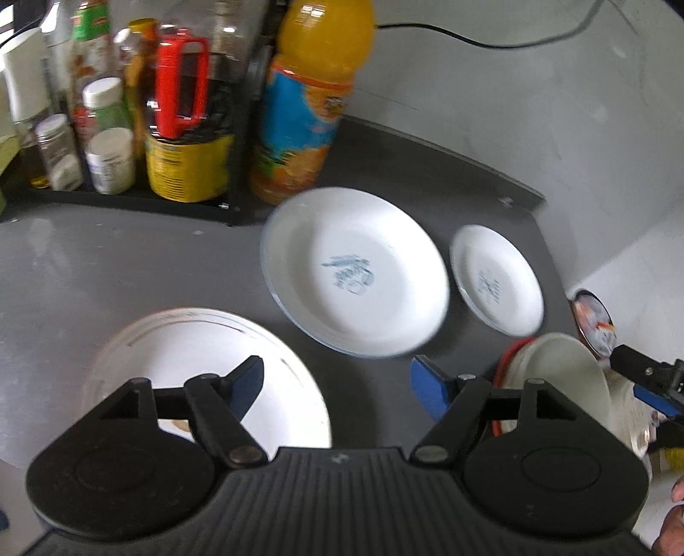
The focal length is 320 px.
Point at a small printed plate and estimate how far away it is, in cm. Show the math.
Position in the image: (350, 267)
Edges: (272, 214), (437, 330)
Size in pixels = √((437 - 272)² + (330 - 214)²) = 202 px
True size ≈ 21.0 cm
Depth = focal length · true size / size in pixels = 320 · 21.0 / 202 = 33.3 cm
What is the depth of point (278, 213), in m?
0.327
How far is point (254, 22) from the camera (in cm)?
20.1
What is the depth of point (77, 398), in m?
0.207
